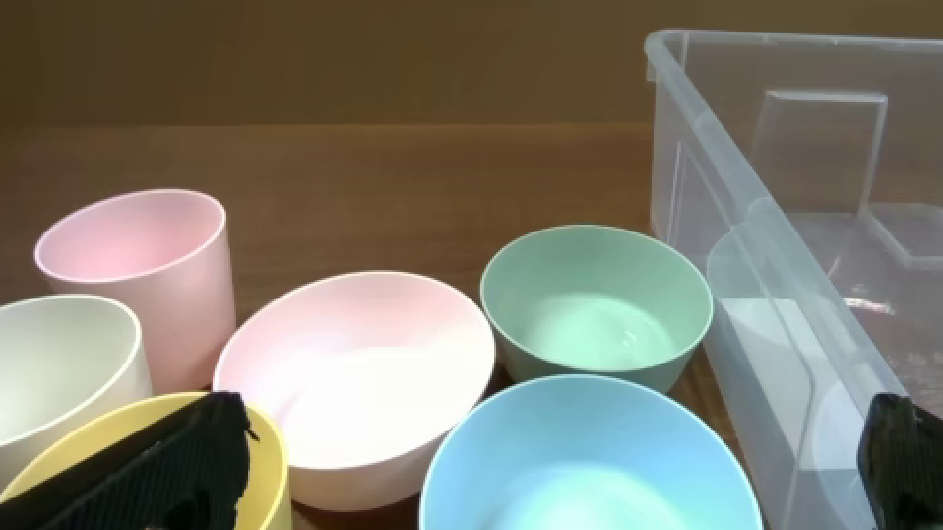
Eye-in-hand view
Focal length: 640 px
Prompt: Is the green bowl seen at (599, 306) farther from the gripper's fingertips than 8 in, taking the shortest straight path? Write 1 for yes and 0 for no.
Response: 1

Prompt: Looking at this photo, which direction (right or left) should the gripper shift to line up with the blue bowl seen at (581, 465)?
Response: right

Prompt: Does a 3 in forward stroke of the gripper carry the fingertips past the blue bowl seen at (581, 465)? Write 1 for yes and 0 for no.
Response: 0

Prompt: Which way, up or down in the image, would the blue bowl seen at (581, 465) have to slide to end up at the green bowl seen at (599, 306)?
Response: up

